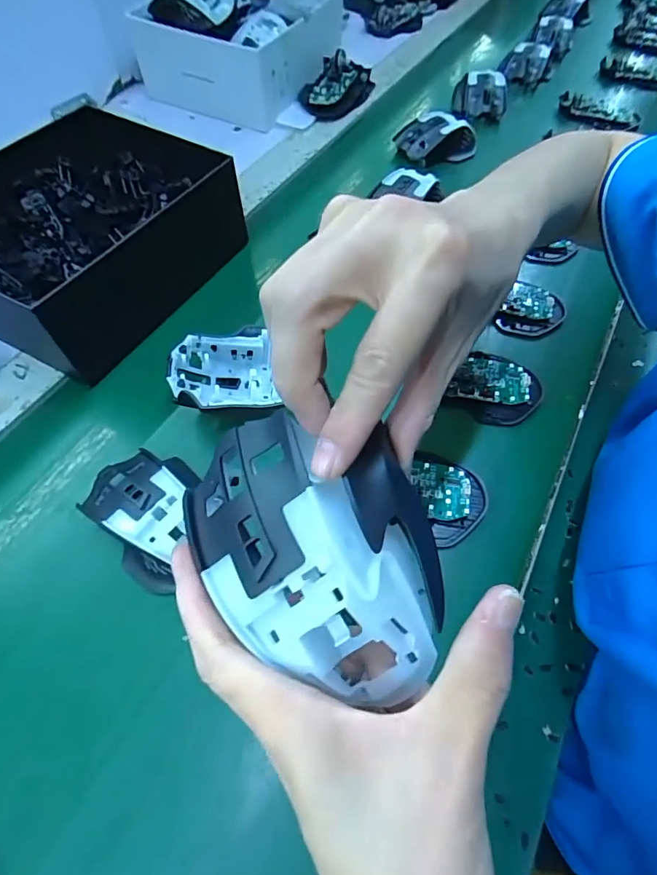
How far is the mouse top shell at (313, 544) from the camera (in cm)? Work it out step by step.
Edge pixels: (380, 425), (382, 712)
Real size ≈ 10.3 cm
Size in pixels = √((382 − 380)² + (712 − 425)²) = 287 px
Focal length ≈ 460 px
Distance from the camera = focal length × real size / size in pixels = 460 × 10.3 / 287 = 16.5 cm
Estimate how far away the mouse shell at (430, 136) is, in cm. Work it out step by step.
Edge pixels: (393, 140), (476, 140)
Real size ≈ 10.6 cm
Size in pixels = 476 − 393 = 83 px
Distance from the camera = focal length × real size / size in pixels = 460 × 10.6 / 83 = 58.7 cm
